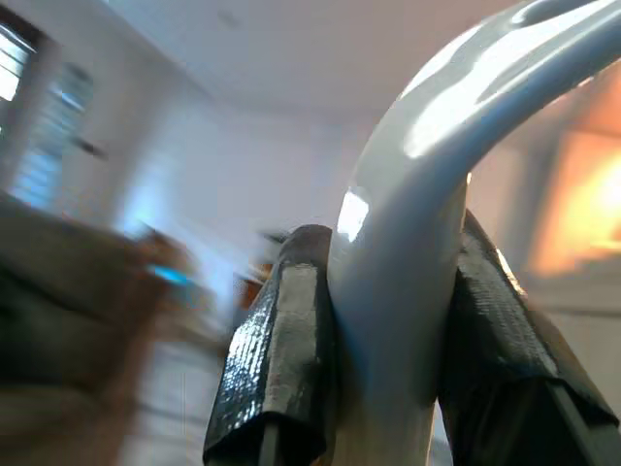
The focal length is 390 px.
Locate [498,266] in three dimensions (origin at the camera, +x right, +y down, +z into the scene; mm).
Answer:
(32, 7, 67)

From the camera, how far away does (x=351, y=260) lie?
0.062 metres

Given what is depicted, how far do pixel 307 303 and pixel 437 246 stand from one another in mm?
22

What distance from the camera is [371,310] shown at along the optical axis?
63 mm

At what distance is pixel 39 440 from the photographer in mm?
867

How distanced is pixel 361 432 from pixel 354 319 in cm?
2.4

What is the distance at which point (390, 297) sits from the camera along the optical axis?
61mm

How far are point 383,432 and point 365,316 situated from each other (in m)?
0.025

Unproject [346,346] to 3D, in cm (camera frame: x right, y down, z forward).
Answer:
(0.6, 2.0, 6.7)

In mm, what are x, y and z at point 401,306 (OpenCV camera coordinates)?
(14, 13, 62)

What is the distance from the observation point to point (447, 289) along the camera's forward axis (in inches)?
2.47

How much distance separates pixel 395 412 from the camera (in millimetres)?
70

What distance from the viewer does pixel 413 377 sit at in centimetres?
6.8

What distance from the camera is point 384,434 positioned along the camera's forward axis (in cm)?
7.2

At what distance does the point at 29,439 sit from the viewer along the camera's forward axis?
85.1cm
